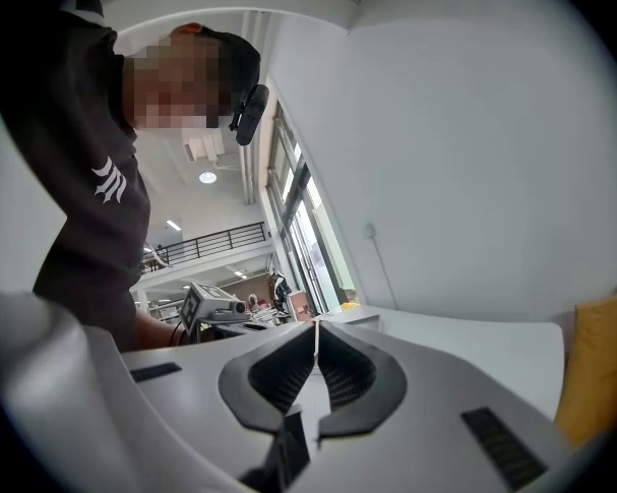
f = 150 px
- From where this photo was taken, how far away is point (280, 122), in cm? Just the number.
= 261.4
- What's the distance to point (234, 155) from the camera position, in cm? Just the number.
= 395.3
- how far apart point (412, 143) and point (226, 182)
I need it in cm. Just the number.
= 637.0
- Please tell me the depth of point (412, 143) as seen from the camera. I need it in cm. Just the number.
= 51.1
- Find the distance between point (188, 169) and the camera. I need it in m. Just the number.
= 4.123
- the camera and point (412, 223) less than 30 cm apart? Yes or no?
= No.
